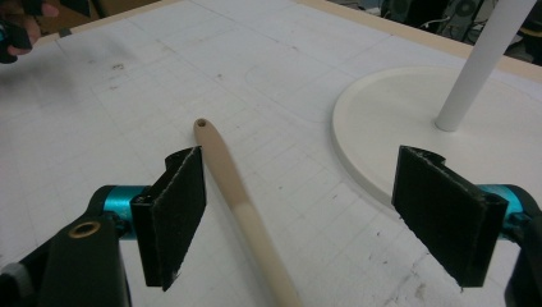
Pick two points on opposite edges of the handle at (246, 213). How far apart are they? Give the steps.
Actual span ≈ 1.7 cm
Endpoints: (236, 219), (256, 209)
Span in the image = √((256 - 236)² + (219 - 209)²) = 22 px
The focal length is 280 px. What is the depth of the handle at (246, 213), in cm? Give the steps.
Distance = focal length × actual span / span in the image = 280 × 1.7 / 22 = 21.6 cm
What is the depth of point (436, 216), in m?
0.081
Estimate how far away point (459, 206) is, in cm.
7.2
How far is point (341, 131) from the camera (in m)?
0.260
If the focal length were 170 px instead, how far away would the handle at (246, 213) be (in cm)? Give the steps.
Distance = focal length × actual span / span in the image = 170 × 1.7 / 22 = 13.1 cm
